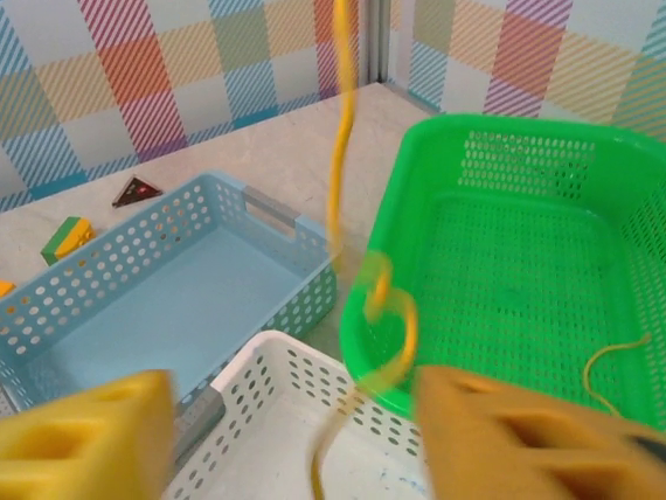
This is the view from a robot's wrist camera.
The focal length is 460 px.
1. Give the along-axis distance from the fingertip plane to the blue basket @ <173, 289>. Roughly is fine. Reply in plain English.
36 cm.
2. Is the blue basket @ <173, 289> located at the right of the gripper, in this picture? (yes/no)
no
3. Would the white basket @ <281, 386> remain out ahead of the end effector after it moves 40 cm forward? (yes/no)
no
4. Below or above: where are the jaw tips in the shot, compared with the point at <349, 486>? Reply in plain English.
The jaw tips appear above the point at <349, 486> in the shot.
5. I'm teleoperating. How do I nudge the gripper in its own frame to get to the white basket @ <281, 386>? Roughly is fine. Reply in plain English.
Shift 1 cm left, 23 cm down and 22 cm forward.
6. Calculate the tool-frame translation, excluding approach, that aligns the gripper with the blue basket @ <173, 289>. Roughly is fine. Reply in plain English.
In the gripper's own frame, pointing the fingers straight at the blue basket @ <173, 289> calls for a shift of 13 cm left and 22 cm down.
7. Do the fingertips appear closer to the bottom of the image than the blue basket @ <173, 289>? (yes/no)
Yes.
